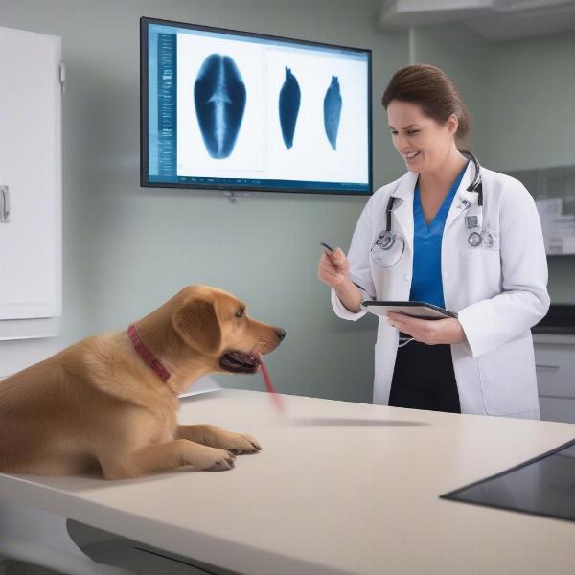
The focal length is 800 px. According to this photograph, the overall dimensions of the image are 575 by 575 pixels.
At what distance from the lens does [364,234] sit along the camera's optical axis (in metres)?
2.45

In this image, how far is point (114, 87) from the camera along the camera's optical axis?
2908 millimetres

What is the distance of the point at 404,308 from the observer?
6.14ft

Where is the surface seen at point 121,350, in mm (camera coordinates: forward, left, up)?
(1383, 289, -109)

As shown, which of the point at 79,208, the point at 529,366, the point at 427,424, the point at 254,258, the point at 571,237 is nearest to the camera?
the point at 427,424

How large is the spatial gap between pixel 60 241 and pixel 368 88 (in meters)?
1.49

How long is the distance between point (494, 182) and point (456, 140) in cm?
24

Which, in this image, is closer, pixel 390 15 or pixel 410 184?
pixel 410 184

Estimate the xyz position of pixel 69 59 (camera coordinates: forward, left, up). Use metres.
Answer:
(2.78, 0.76, 0.79)

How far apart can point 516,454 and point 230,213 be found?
82.1 inches

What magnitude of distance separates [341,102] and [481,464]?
2298mm

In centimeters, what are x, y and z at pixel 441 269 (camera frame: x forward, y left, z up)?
(221, -43, 5)

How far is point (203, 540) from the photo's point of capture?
99 cm

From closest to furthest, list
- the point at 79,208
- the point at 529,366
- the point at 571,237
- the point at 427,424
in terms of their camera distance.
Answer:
the point at 427,424
the point at 529,366
the point at 79,208
the point at 571,237

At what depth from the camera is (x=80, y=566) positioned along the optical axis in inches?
42.7

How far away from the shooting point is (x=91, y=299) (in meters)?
2.86

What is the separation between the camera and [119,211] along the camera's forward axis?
9.61 ft

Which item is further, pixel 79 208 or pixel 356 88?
pixel 356 88

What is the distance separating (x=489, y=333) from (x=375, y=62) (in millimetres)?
2125

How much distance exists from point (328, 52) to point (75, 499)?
2.49 meters

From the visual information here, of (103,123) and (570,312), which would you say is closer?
(103,123)

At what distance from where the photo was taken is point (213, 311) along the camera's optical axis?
4.53 feet

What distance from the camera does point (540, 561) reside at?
0.88m
